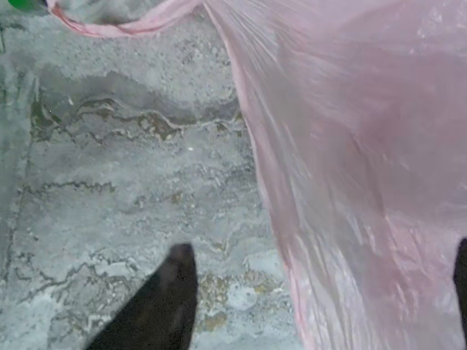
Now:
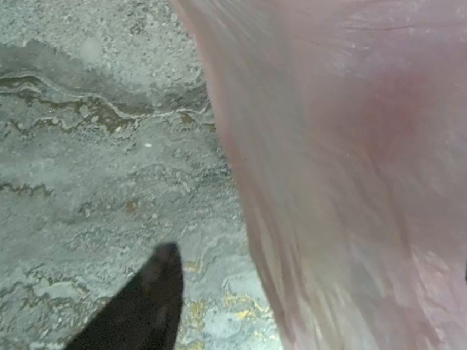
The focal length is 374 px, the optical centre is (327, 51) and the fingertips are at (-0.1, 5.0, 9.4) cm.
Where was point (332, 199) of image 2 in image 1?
[325, 178]
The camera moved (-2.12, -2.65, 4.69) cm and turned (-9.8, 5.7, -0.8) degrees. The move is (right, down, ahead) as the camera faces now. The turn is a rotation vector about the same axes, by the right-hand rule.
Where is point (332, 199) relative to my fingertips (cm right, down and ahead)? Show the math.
Same point in image 1: (325, 178)
Lens distortion: small
Without the rotation = (325, 178) rotated by (9.8, -5.7, 0.8) degrees = (287, 110)
Parallax in y = 110 - 199 = -89 px
Pixels from centre = 110 - 51 = 59 px
Depth = (focal length · move down - pixels from centre · move ahead) / parallax = (374 · (-2.65) - 59 · 4.69) / (-89) = (-991.1 - 276.71) / (-89) = -1267.81 / (-89) = 14.2 cm
Right of the camera ≈ 0.2 cm
Down from the camera ≈ 5.3 cm
Offset = (right, down, depth) - fingertips = (0.2, 5.3, 14.2) - (-0.1, 5.0, 9.4) = (0.3, 0.3, 4.8) cm
Would closing now pinch that exact spot? no
